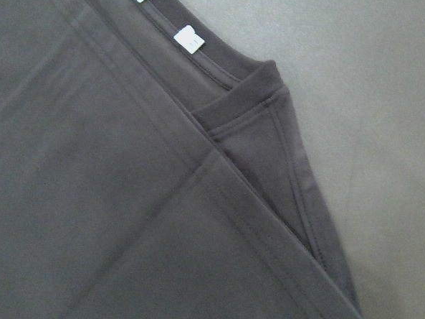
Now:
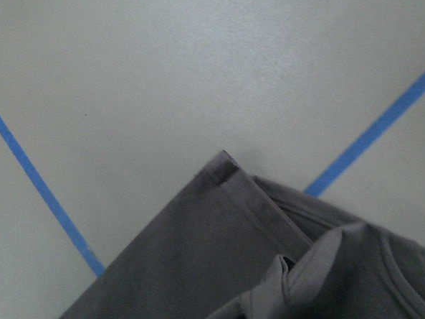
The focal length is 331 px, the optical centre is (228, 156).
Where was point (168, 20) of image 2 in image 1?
out of view
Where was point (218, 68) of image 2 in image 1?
out of view
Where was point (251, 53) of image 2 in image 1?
out of view
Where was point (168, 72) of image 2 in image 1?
out of view
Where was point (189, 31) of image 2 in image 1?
out of view
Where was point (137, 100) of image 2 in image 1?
out of view
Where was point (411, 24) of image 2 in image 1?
out of view
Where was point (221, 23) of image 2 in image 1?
out of view
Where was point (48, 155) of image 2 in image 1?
out of view
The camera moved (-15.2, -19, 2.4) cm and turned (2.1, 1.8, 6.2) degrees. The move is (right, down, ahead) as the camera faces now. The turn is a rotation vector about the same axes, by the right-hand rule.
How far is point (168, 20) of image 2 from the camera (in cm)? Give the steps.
Match in image 1: out of view, so can't triangulate
Depth ≈ 28.9 cm
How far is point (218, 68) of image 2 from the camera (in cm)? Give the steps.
Match in image 1: out of view, so can't triangulate
Depth ≈ 26.7 cm
